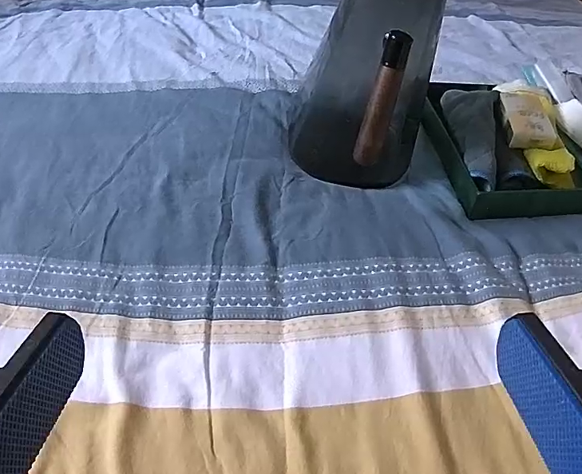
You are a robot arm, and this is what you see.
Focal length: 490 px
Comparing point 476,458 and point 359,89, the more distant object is point 359,89.
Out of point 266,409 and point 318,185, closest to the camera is point 266,409.
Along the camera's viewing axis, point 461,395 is 33.2 centimeters out.
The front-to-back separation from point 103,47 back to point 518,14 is 26.2 centimeters.
